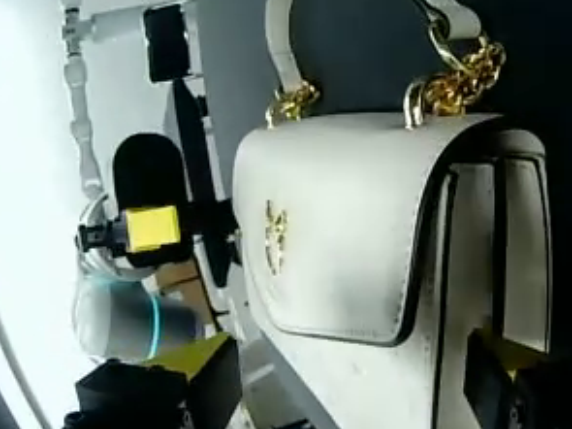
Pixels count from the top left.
Give me the depth of the point at (x=70, y=47). (Unit: inches) No need to be exact.
about 68 inches

Tell me the distance between the point at (x=477, y=235) and the point at (x=0, y=129). (Unit: inches) No need to be exact.
about 124 inches

What distance is the bag seen at (x=348, y=230) from the camera at in inches? No need to be exact.
about 5 inches

